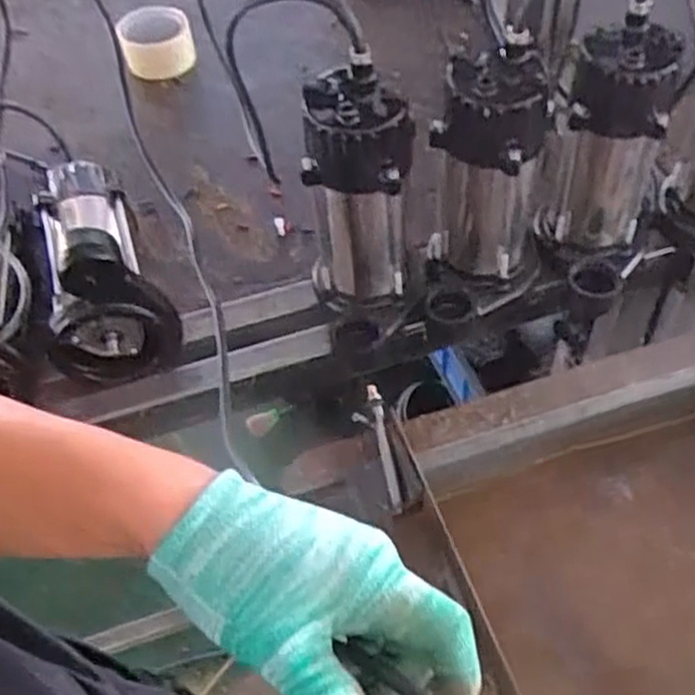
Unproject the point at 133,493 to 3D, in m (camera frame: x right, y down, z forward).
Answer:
(-0.091, 0.064, 0.329)

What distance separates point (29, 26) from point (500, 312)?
0.766 metres

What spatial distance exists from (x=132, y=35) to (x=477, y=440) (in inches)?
28.72

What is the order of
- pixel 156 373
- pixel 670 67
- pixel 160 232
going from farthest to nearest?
pixel 160 232
pixel 156 373
pixel 670 67

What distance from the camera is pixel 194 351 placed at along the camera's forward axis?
79.2 cm

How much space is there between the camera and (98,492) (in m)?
0.328

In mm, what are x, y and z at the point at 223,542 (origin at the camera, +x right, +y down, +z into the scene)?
(-50, 81, 308)

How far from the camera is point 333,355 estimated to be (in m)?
0.797

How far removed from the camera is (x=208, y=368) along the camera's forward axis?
2.597 feet

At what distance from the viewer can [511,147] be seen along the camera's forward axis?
26.28 inches

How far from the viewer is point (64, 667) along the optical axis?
41.1 centimetres

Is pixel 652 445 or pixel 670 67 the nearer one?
pixel 670 67

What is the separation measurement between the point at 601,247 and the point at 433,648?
1.953 feet

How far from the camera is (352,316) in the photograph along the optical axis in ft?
2.593

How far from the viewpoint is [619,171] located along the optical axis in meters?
0.744

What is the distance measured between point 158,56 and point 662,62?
2.097 feet

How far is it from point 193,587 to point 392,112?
458 millimetres

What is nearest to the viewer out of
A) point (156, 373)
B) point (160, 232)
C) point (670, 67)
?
point (670, 67)

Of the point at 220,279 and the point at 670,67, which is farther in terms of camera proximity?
the point at 220,279

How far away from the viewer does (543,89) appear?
65.7 centimetres

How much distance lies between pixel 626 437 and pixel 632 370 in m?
0.103

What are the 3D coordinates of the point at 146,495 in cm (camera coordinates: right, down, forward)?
(-8.5, 6.5, 32.9)
